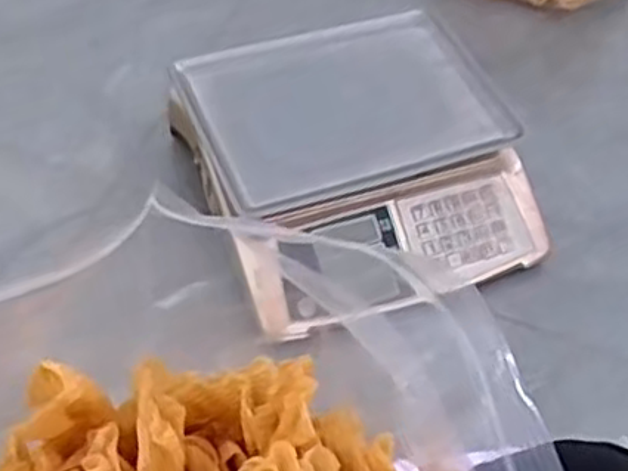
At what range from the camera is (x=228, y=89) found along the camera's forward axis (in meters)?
0.956

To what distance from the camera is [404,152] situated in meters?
0.951

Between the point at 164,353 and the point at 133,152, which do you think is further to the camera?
the point at 133,152

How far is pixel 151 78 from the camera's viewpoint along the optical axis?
1.099 m

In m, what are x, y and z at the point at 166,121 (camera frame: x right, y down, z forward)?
(-0.173, -0.133, 1.067)

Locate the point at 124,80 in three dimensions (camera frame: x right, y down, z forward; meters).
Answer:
(-0.227, -0.186, 1.098)

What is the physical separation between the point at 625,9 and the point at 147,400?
1.099 m

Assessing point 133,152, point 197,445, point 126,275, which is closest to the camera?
point 197,445

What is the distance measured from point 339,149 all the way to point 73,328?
0.325 m

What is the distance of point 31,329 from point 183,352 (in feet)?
0.498

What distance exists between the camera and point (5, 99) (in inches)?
42.45

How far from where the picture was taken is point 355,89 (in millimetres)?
984

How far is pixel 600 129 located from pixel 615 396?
45.0 centimetres

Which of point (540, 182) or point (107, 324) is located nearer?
point (107, 324)

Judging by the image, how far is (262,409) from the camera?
0.455 m

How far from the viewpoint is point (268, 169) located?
91.9cm

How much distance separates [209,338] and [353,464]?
1.621 feet

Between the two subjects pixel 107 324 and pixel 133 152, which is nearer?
pixel 107 324

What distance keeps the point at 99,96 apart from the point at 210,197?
9.15 inches

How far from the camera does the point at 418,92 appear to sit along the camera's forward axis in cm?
100.4

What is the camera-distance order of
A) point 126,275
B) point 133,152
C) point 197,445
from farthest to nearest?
point 133,152, point 126,275, point 197,445

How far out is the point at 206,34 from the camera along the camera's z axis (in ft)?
3.870

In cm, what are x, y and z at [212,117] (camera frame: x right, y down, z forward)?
(-10.6, -12.3, 94.9)
